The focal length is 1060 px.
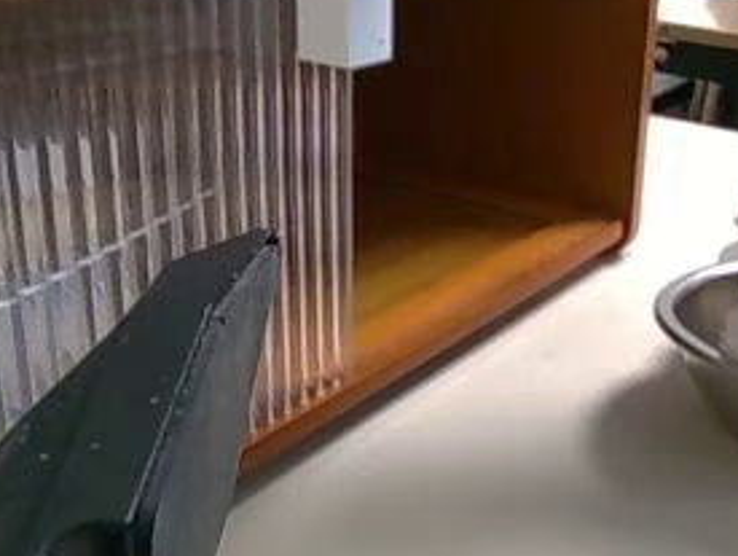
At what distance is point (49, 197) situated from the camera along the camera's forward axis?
0.263m

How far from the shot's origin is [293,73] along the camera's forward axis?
0.311m

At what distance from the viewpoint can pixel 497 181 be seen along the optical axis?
0.535 metres

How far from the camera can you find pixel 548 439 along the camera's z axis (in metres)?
0.368

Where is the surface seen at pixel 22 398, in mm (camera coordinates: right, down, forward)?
(-83, 29, 272)

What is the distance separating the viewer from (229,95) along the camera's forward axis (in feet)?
0.967

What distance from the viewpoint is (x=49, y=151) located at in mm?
259

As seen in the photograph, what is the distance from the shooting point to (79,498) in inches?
2.81

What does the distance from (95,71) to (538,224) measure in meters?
0.280

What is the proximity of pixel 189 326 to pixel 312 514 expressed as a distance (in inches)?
10.00

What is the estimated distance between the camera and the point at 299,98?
1.032ft

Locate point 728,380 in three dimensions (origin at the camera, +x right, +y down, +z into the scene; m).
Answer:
(0.121, 0.035, 0.347)

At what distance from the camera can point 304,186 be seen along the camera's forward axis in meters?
0.327

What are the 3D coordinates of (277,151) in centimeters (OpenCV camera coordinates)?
(-2.6, -3.7, 31.4)

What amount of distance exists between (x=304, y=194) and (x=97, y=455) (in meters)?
0.256

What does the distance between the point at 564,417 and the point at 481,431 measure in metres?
0.032

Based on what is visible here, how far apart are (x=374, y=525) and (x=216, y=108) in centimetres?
13.2

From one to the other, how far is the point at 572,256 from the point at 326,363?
161mm
